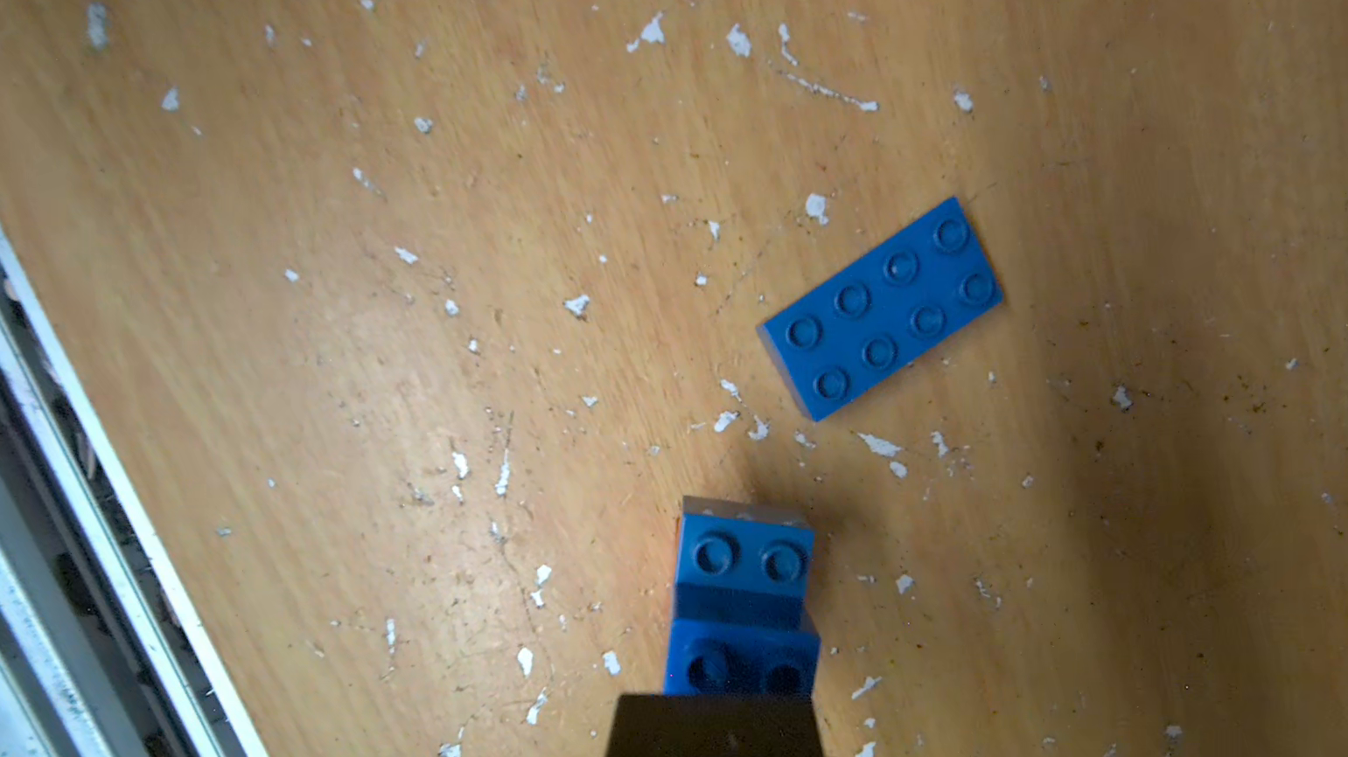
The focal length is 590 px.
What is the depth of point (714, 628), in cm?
12.2
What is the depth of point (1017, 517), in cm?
19.8
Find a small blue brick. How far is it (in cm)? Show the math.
Pixel: (901, 301)
Edge pixels: (785, 378), (979, 247)
Span in pixels = √((979 - 785)² + (378 - 247)²) = 234 px
Real span ≈ 6.3 cm
Depth = focal length · real span / span in pixels = 590 · 6.3 / 234 = 15.9 cm
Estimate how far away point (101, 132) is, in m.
0.17
